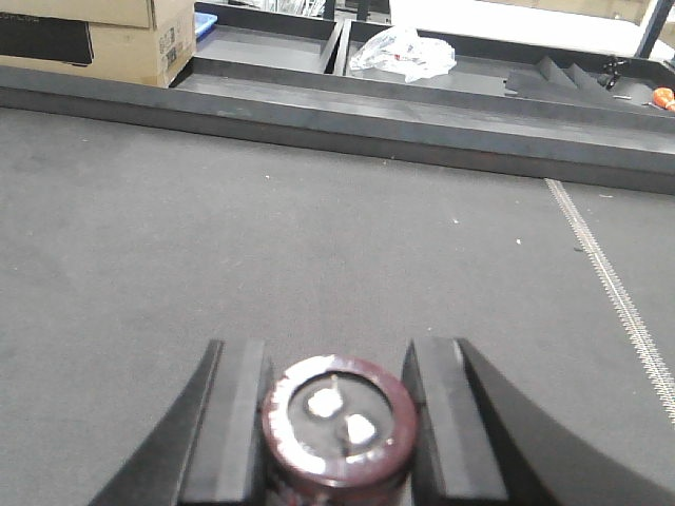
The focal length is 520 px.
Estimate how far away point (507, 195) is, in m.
0.866
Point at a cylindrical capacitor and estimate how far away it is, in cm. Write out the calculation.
Pixel: (339, 416)
Edge pixels: (264, 430), (416, 430)
Span in the image = 416 − 264 = 152 px
True span ≈ 2.5 cm
Distance = focal length × true span / span in the image = 520 × 2.5 / 152 = 8.6 cm
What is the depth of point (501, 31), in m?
1.905
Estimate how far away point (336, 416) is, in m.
0.087
